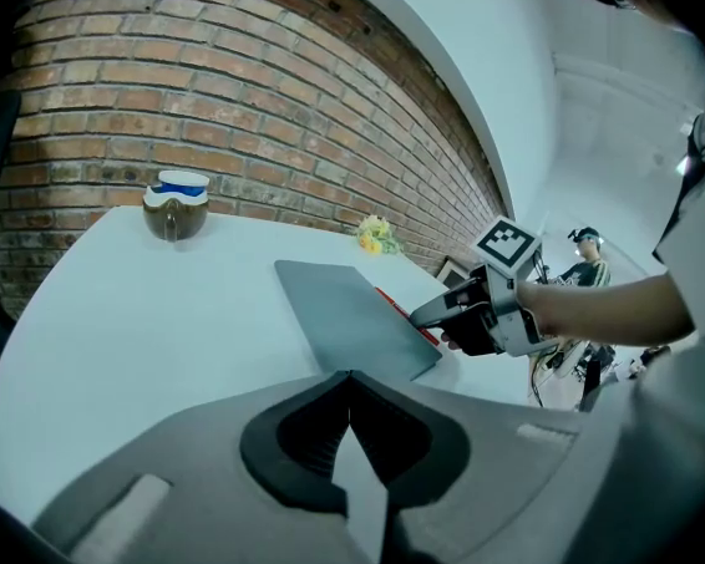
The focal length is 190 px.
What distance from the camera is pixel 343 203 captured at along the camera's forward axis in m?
0.635

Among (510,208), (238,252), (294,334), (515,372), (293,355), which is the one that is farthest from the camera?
(510,208)

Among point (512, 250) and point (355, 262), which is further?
point (355, 262)

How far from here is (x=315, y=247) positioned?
1.301 feet

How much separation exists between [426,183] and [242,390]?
976mm

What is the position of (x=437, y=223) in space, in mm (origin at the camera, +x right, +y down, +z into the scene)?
(514, -352, 1052)

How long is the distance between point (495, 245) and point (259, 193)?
1.790ft

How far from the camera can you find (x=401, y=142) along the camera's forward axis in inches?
23.53

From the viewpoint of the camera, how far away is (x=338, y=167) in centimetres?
54.2

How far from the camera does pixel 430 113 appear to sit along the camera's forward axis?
570mm

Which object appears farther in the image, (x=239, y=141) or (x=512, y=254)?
(x=239, y=141)

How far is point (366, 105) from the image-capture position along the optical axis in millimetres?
452

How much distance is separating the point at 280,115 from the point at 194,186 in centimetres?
33.7

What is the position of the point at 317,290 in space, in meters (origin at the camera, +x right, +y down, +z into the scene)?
(-0.046, 0.011, 0.243)

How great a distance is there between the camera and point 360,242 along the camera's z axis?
0.541 metres

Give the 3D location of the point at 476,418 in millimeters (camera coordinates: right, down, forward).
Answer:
(42, 47, 49)

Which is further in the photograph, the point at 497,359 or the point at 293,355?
the point at 497,359

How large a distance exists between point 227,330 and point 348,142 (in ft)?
1.982

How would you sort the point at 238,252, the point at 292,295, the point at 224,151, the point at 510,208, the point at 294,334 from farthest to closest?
the point at 510,208, the point at 224,151, the point at 238,252, the point at 292,295, the point at 294,334

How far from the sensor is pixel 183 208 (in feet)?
0.620

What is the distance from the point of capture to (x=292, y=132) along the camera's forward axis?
0.409m

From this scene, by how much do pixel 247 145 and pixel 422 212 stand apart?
0.826m

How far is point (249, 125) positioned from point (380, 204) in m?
0.537
